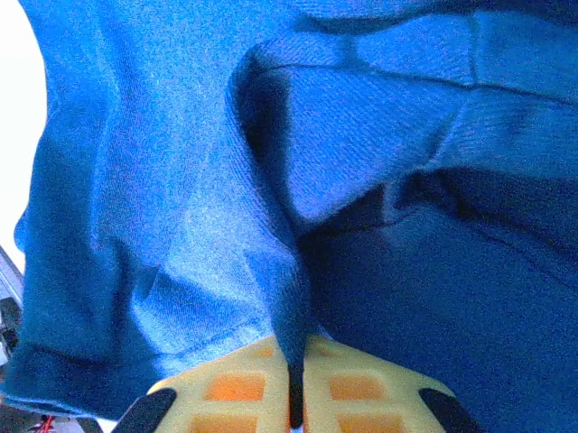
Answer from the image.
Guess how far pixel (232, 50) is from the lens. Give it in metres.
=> 0.103 metres
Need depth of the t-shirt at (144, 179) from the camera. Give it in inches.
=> 5.6 inches
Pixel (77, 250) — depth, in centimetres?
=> 15.4 centimetres
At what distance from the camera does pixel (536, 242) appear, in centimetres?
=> 6.9 centimetres
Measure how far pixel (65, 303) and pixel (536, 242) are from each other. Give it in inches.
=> 6.6 inches
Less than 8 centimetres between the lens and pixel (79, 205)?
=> no
